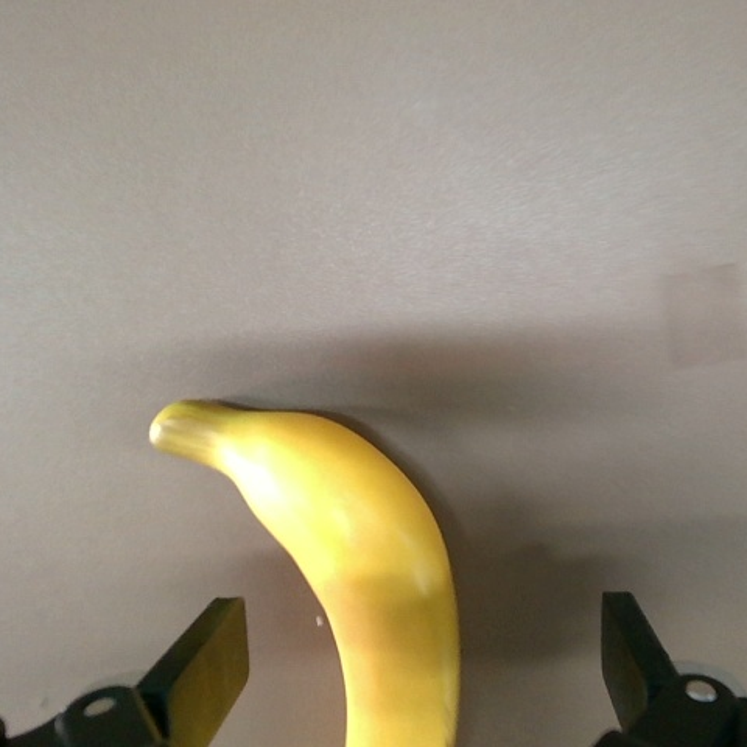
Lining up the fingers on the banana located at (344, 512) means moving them 22 millimeters to the left and 27 millimeters up.
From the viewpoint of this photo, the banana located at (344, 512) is 160 millimeters away.
